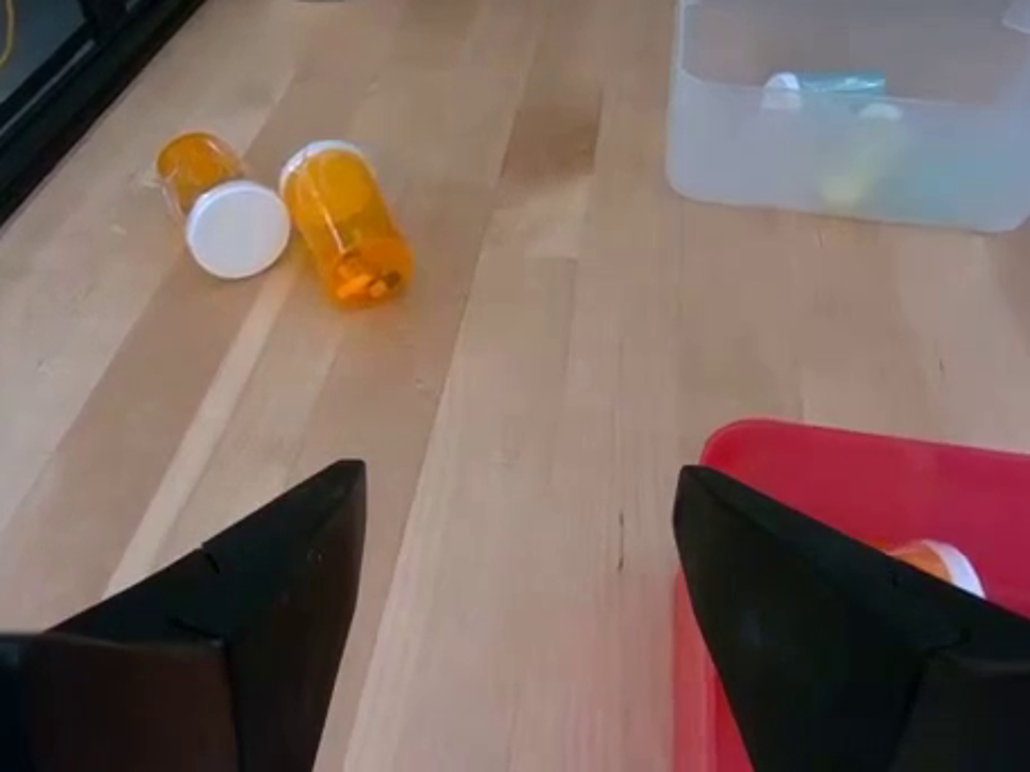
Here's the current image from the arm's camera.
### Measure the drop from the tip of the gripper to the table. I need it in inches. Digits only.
5.4

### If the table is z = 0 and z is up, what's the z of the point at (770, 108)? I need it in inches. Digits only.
2.3

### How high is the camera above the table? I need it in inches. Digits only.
9.3

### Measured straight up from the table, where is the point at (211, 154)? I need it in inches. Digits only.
1.6

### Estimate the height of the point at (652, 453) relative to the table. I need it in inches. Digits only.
0.0

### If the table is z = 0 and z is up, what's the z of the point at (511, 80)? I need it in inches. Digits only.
0.0

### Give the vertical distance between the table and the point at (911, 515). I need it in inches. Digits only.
1.4

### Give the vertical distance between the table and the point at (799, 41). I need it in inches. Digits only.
1.1

